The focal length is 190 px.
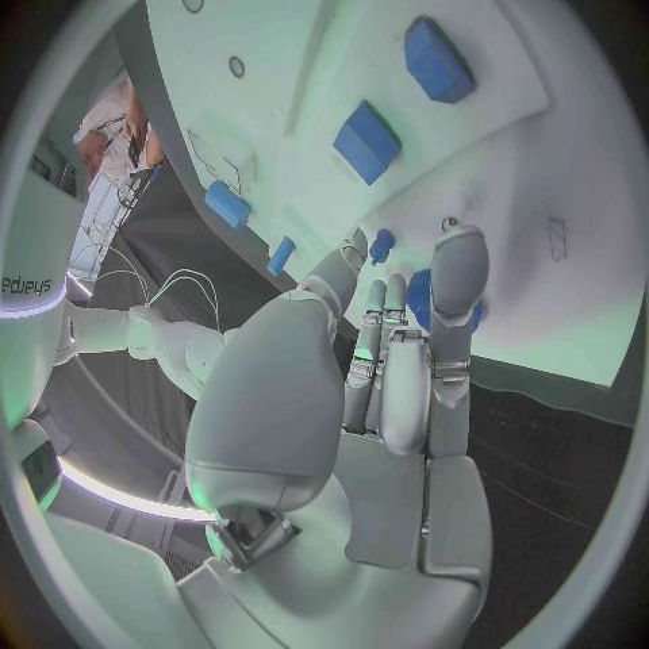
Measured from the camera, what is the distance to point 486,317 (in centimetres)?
11.2

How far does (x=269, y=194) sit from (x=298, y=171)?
0.210 ft

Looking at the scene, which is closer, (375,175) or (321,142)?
(375,175)

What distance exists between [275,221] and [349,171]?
0.14 meters

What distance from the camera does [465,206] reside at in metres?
0.07

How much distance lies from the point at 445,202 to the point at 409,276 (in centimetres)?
7.6

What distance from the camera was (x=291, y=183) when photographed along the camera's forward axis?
5.16 inches

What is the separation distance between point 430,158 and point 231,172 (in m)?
0.15

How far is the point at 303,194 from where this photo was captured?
13.5 centimetres

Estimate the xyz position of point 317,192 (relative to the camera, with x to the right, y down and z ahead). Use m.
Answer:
(-0.009, -0.080, 0.124)

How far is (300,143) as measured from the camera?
0.09 metres

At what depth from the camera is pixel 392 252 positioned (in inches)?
5.30

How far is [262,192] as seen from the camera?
0.17 meters

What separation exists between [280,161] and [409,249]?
0.11 meters

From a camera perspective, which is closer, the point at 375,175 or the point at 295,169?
the point at 375,175

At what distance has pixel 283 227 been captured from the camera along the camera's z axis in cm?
20.0

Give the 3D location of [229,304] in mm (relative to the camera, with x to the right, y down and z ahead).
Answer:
(-563, -97, 949)

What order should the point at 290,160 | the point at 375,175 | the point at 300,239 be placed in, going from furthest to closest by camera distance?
1. the point at 300,239
2. the point at 290,160
3. the point at 375,175

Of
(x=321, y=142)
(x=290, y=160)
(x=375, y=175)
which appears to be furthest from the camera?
(x=290, y=160)

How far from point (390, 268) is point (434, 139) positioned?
10.8 cm

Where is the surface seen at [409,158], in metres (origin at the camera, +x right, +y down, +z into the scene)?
(0.034, -0.057, 0.062)

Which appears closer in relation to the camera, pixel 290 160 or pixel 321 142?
pixel 321 142

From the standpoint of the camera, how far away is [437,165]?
2.39 inches
